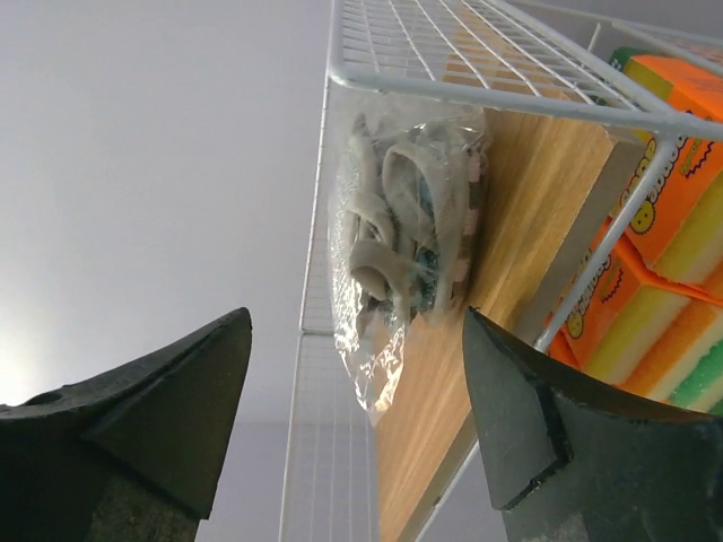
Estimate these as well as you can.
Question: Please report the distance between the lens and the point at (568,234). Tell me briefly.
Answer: 120 mm, roughly.

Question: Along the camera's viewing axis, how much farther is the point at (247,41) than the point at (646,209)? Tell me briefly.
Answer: 154 mm.

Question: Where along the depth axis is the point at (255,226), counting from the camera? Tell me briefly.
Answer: The camera is 492 mm from the point at (255,226).

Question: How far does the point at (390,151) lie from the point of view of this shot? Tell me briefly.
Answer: 160 mm, roughly.

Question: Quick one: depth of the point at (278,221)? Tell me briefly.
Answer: That's 490 mm.

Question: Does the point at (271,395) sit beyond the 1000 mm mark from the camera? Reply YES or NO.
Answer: NO

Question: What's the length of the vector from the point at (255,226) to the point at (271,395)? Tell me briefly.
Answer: About 380 mm, straight-line.

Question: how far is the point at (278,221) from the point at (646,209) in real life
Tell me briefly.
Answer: 364 mm

